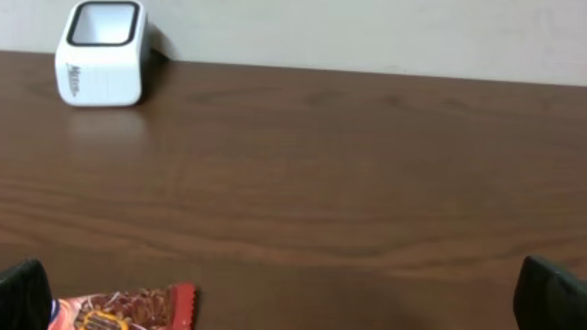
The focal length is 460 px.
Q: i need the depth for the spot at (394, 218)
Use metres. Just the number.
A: 0.367
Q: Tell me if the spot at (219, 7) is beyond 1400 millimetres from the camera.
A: No.
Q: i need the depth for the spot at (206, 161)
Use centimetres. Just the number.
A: 41.8
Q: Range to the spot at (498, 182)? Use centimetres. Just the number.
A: 41.0
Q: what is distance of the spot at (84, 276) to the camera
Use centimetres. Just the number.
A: 30.6
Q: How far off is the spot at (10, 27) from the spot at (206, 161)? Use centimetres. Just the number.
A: 39.2
